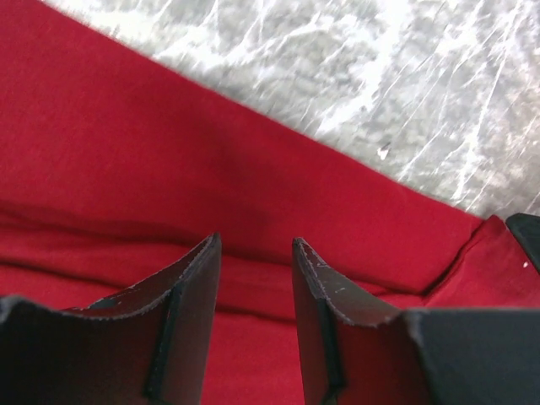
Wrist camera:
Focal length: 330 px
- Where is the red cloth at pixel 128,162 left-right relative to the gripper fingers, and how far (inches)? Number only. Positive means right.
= -2.5
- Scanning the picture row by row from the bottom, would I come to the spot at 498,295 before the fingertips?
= yes
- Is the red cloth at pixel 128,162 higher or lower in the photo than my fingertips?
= higher
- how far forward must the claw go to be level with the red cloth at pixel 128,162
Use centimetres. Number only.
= 3.8
